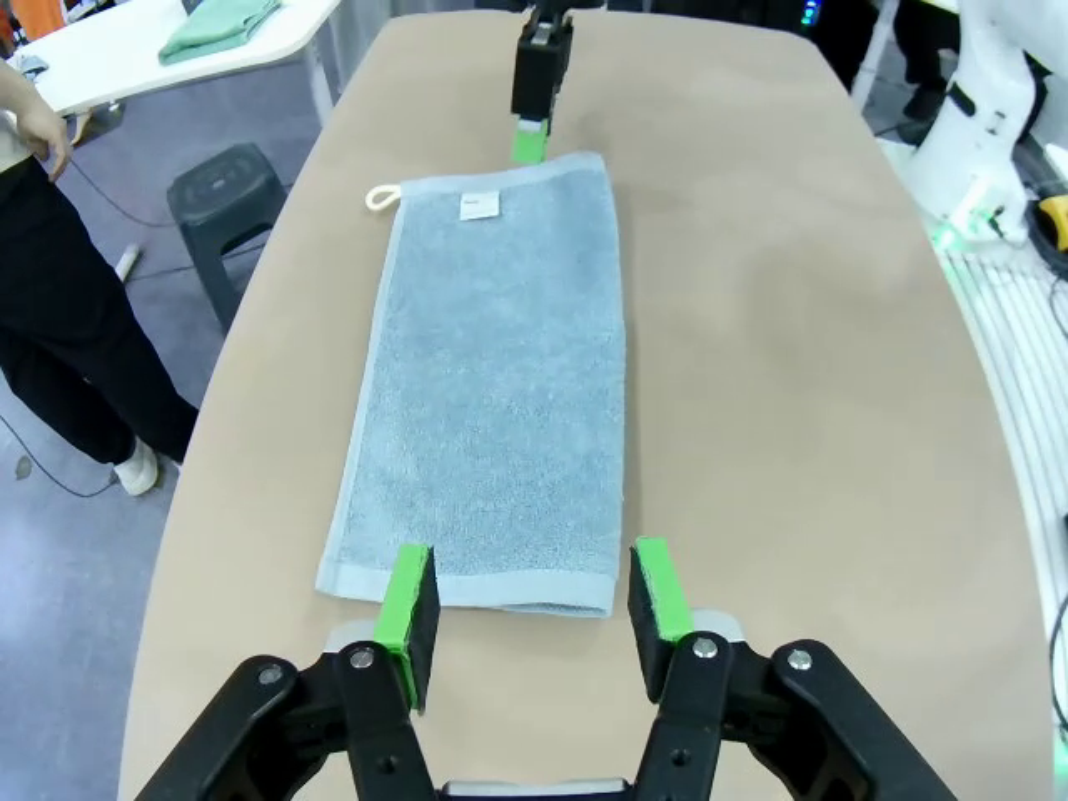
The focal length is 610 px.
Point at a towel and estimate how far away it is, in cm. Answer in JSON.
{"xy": [493, 369], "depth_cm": 39.7}
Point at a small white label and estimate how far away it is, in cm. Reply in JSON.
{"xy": [479, 204], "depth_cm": 47.9}
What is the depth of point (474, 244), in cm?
45.6
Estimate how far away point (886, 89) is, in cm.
207.7
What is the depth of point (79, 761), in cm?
96.3
